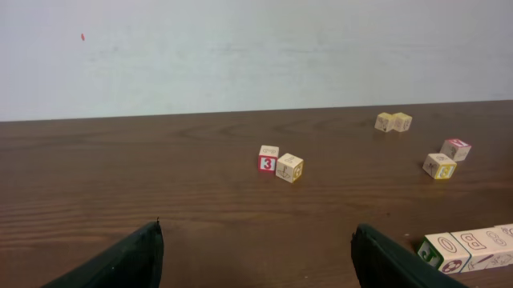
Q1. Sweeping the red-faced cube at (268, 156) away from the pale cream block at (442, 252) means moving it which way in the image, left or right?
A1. Left

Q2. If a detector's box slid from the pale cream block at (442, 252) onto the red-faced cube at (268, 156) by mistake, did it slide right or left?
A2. Left

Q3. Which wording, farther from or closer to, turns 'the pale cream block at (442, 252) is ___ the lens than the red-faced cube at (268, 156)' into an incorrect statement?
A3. Farther from

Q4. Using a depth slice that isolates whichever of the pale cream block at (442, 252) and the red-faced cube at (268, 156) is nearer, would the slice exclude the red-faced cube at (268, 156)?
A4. Yes

